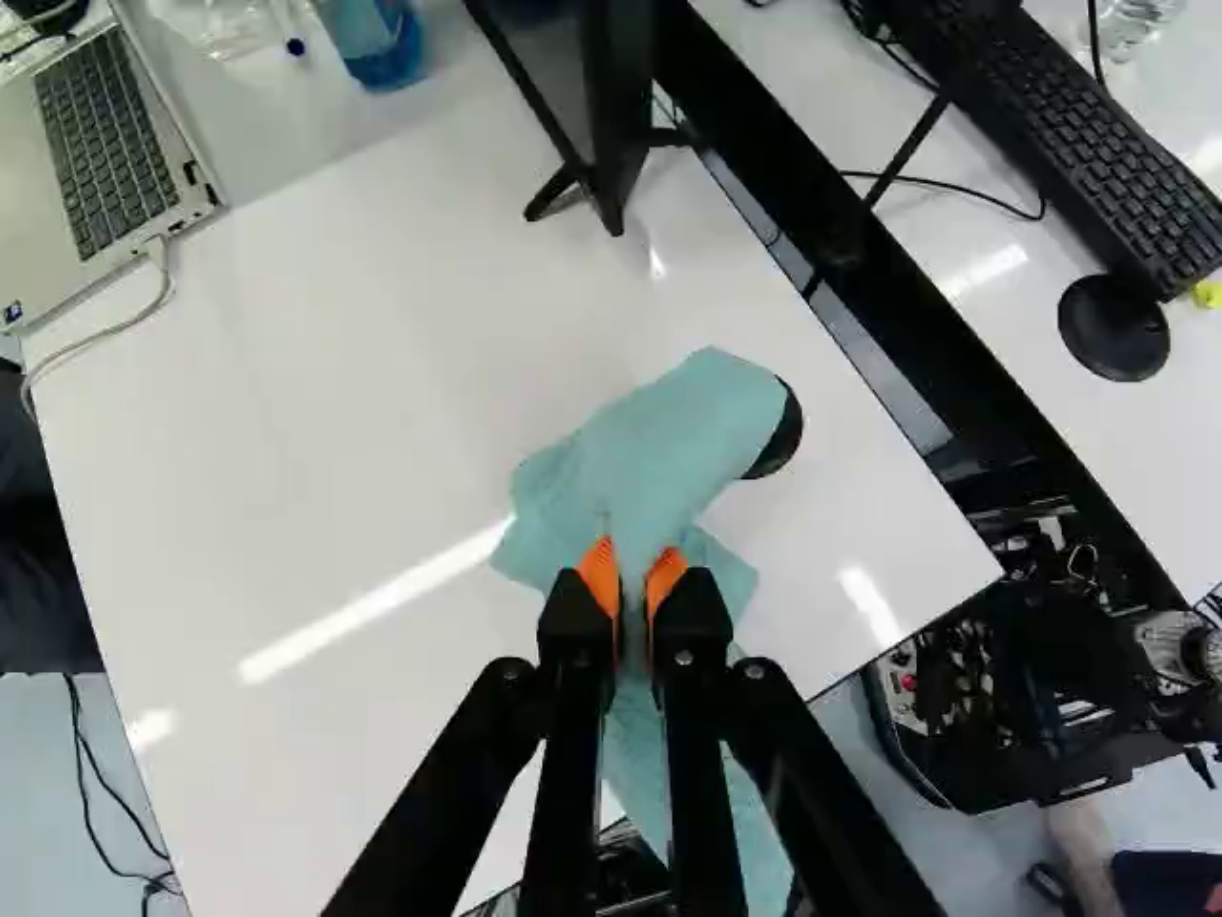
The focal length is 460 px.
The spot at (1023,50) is 28 millimetres above the table.
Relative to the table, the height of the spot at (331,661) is 0 millimetres.
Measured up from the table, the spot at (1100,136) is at 26 millimetres.
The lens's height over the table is 327 millimetres.
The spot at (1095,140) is 31 millimetres above the table.
